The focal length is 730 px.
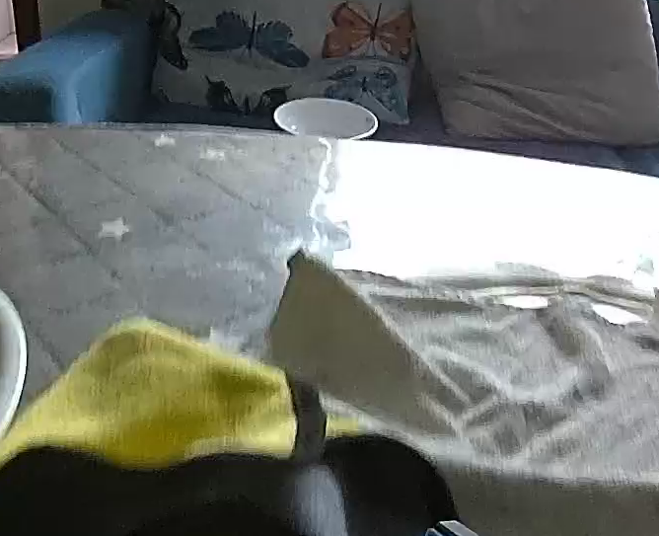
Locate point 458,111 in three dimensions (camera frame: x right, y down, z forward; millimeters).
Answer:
(289, -346, 1595)

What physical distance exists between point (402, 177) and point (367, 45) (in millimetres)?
1185

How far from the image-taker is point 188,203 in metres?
0.447

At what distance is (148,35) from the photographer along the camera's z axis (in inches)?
64.30

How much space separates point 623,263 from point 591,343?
10.6 centimetres

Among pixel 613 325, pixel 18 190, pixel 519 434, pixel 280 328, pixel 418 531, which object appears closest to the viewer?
pixel 418 531

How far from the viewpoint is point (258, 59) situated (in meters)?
1.588

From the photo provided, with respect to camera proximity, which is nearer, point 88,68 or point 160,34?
point 88,68

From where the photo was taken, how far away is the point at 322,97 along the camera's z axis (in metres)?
1.607

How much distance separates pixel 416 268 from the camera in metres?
0.392

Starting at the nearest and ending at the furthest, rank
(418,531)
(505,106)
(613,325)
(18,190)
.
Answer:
(418,531) < (613,325) < (18,190) < (505,106)

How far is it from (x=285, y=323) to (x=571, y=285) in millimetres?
168

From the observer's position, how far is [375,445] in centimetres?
23.6

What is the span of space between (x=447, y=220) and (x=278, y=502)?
284mm

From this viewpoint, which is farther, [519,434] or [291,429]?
[519,434]

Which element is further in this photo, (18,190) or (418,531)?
(18,190)

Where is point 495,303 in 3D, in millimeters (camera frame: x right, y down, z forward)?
(83, 16, 364)

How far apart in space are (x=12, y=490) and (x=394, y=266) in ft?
0.829

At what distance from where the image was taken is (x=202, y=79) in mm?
1603

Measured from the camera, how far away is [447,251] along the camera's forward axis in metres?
0.411

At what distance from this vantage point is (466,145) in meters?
1.537

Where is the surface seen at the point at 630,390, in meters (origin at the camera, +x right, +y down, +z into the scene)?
(0.137, 0.051, 0.310)

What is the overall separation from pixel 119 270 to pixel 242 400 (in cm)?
14.9
